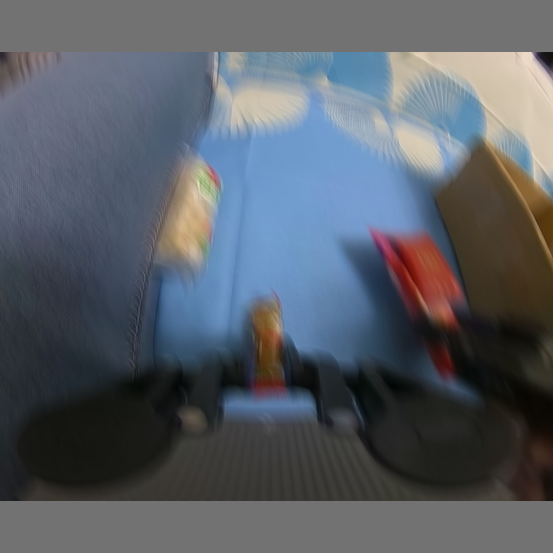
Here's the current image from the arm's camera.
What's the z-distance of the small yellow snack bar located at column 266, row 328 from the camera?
Approximately 154 millimeters

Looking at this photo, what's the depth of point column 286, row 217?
Approximately 257 millimeters

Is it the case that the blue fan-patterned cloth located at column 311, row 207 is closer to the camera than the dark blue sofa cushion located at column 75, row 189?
No

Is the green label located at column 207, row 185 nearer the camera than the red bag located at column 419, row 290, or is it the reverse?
The red bag

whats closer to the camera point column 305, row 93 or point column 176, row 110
Point column 176, row 110

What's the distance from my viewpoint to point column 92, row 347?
Approximately 95 millimeters

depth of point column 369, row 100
Approximately 371 millimeters

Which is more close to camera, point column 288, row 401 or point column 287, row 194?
Point column 288, row 401

